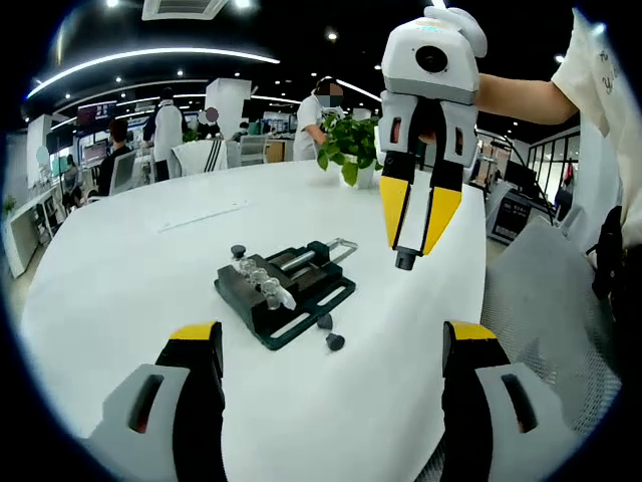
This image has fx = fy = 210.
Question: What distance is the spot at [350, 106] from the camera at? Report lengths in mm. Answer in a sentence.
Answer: From the look of it, the spot at [350, 106] is 4759 mm from the camera.

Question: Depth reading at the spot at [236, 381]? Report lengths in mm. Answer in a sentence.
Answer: The distance from the camera to the spot at [236, 381] is 146 mm.

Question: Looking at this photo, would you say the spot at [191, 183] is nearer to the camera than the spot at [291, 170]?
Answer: yes

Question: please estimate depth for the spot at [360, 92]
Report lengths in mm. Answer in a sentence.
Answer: The spot at [360, 92] sits 4625 mm from the camera.

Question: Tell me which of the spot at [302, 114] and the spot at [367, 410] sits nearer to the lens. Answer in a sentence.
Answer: Of the spot at [302, 114] and the spot at [367, 410], nearest the camera position is the spot at [367, 410].

